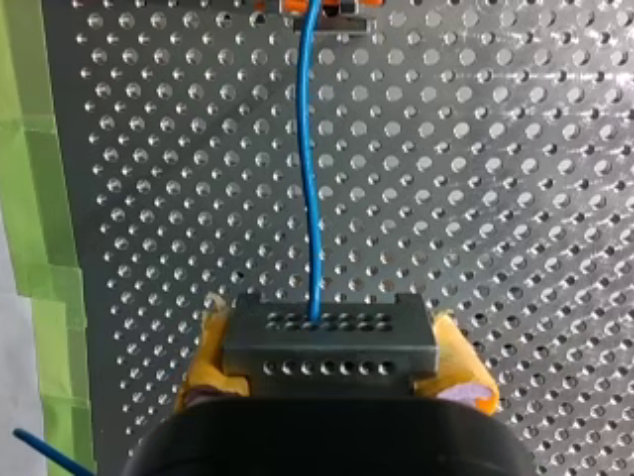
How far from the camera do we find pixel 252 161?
37.5cm

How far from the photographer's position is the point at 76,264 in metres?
0.417

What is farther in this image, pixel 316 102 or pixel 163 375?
pixel 163 375

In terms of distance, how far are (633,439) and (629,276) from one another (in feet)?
0.382

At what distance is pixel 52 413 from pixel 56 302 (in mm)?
96

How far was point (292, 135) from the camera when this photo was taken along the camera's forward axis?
366 mm

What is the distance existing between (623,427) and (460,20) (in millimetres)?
280

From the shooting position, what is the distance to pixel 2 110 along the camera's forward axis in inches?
15.38

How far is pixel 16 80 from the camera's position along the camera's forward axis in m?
0.383

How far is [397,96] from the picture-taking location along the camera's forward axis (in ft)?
1.153

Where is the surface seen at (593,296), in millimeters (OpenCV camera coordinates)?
(171, 36, 368)

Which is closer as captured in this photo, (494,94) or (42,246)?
(494,94)

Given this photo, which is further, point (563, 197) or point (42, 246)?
point (42, 246)

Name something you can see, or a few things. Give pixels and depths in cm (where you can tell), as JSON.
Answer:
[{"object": "dark connector", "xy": [329, 332]}, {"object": "blue cable", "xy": [312, 199]}, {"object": "perforated table", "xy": [539, 199], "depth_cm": 35.5}]

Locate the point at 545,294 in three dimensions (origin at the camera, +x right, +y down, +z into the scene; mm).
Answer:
(143, 35, 373)

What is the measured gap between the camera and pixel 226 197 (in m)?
0.385

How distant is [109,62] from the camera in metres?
0.370

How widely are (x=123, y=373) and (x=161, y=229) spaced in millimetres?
119
